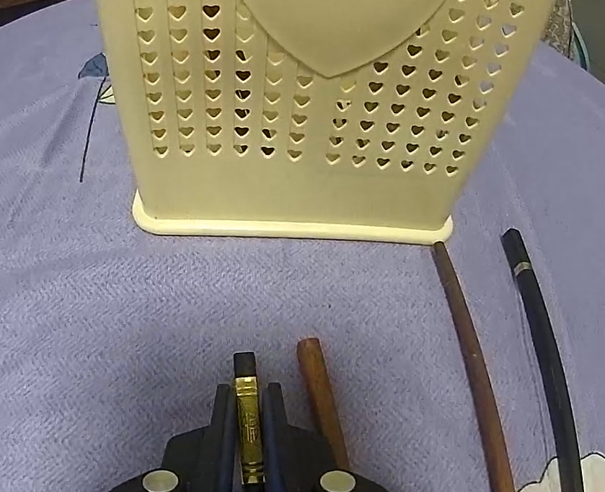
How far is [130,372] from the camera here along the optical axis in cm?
12.6

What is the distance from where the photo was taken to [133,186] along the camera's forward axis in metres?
0.180

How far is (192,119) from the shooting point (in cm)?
13.2

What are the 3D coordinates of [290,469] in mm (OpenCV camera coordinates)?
(-1, 43, 78)

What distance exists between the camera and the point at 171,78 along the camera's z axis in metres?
0.119

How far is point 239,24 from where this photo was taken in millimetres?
108

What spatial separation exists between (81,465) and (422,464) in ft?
0.334

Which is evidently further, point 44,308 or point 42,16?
point 42,16

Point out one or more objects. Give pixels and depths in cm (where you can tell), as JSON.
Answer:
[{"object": "gold band", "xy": [246, 420]}, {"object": "brown chopstick", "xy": [320, 392], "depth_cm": 12.7}, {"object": "cream utensil holder", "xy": [306, 40], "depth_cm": 11.1}]

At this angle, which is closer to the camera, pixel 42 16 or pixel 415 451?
pixel 415 451

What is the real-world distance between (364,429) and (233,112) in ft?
0.343

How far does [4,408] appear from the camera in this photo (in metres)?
0.109

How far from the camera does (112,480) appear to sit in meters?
0.103

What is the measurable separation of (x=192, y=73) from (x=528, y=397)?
0.506 feet

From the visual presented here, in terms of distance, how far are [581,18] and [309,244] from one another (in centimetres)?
126.9

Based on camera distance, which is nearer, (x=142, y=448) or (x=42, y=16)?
(x=142, y=448)

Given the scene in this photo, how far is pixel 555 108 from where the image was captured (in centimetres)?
30.1

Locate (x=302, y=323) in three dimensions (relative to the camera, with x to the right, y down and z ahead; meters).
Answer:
(0.000, 0.026, 0.147)
